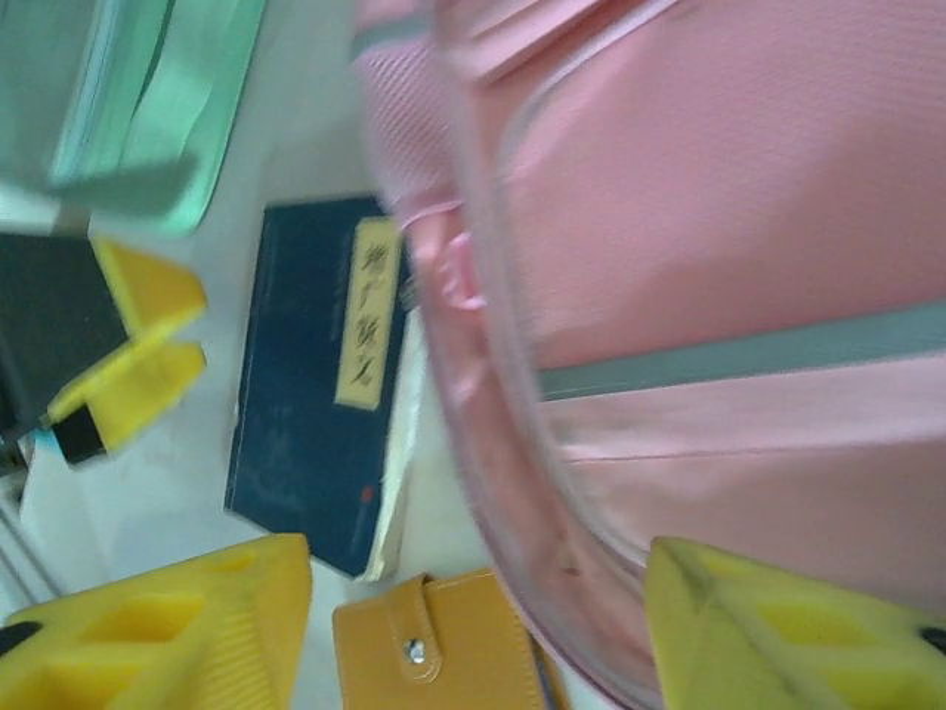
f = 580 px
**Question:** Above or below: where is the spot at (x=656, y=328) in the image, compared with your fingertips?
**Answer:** above

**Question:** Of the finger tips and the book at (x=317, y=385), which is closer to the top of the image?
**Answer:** the book at (x=317, y=385)

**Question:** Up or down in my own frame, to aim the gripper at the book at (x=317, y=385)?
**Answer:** down

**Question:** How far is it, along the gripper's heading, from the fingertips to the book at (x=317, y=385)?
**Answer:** ~19.6 centimeters

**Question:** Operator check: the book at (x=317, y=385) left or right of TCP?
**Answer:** left

